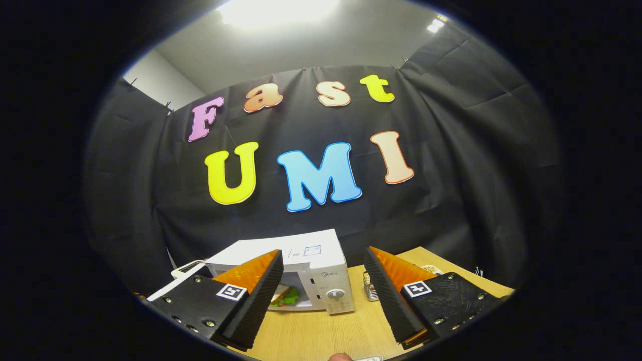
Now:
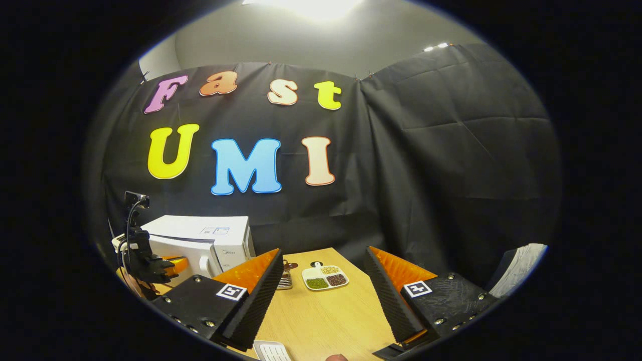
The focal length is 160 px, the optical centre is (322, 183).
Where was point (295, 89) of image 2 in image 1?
[343, 88]
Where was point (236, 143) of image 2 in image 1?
[303, 154]
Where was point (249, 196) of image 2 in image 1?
[329, 207]
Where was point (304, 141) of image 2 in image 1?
[373, 139]
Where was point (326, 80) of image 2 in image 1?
[368, 74]
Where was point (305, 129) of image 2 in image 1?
[369, 126]
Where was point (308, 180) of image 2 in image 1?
[387, 179]
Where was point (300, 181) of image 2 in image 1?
[380, 182]
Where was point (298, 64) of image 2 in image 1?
[332, 65]
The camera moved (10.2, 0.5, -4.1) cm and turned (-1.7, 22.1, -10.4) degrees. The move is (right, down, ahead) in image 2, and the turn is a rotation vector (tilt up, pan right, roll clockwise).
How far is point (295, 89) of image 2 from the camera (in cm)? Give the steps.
In image 1: (343, 88)
Lens distortion: too large to triangulate
Estimated depth ≈ 82.8 cm
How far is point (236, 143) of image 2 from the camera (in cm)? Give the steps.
In image 1: (303, 154)
Lens distortion: too large to triangulate
Estimated depth ≈ 68.6 cm
